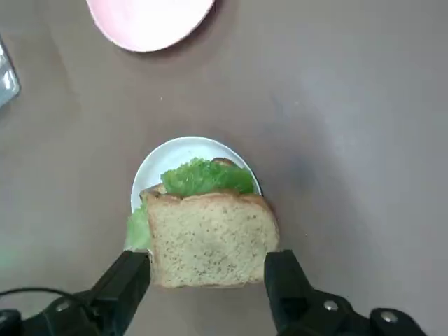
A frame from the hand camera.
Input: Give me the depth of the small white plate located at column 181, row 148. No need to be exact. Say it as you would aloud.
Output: Three hundred fifty-four millimetres.
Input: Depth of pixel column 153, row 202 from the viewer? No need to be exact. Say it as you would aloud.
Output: Two hundred eighty-six millimetres.
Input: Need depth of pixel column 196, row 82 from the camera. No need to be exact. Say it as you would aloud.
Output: Three hundred fifty-two millimetres.
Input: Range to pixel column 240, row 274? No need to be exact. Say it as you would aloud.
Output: Two hundred ninety-two millimetres.
